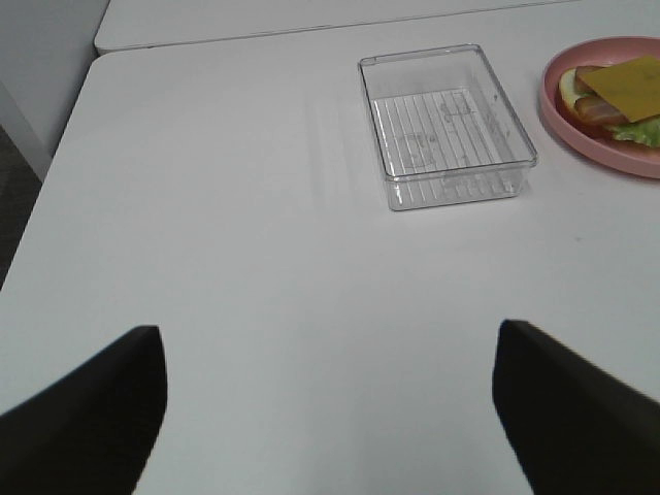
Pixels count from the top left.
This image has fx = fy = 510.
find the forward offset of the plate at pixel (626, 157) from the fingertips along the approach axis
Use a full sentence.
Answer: The fingertips would come level with the plate at pixel (626, 157) after a forward move of 35 cm.
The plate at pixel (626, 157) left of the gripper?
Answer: no
